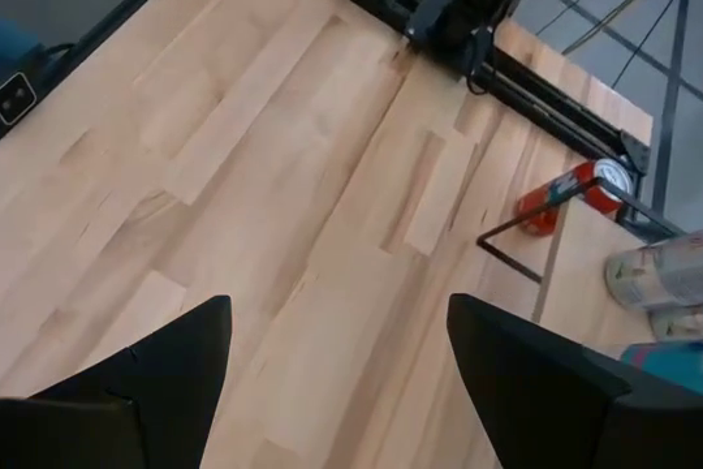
The gap between the jaw tips and the white canned beverage at (665,275) is about 37.3 cm.
